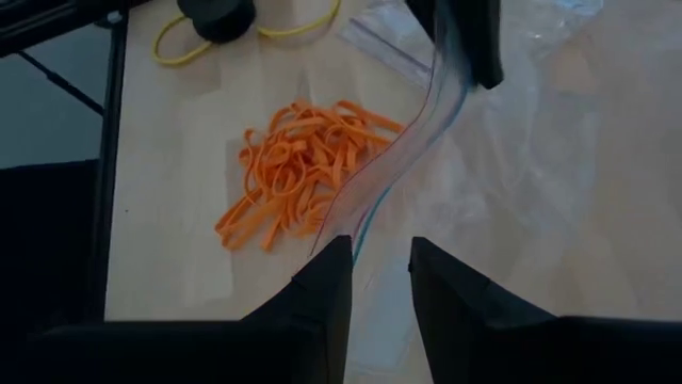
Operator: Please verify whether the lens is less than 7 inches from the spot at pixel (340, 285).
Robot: Yes.
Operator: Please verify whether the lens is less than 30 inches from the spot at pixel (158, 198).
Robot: Yes.
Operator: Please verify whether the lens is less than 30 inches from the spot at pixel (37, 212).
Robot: Yes.
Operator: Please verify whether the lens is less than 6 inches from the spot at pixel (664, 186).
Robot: No.
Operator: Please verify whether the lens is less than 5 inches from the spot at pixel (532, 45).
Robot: No.
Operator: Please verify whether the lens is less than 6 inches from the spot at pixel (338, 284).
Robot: Yes.
